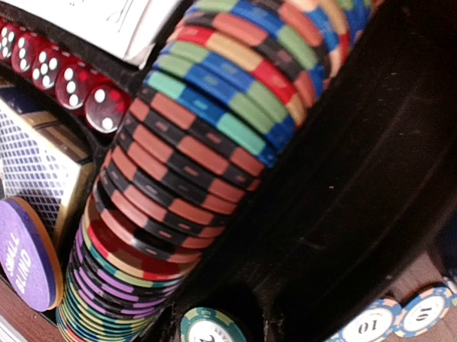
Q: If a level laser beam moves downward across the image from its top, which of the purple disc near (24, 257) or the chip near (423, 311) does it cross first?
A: the purple disc
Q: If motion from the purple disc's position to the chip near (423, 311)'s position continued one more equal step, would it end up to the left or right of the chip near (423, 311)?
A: right
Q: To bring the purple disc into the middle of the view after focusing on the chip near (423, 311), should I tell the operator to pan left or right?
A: left
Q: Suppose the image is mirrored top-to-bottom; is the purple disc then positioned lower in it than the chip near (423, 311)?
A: yes
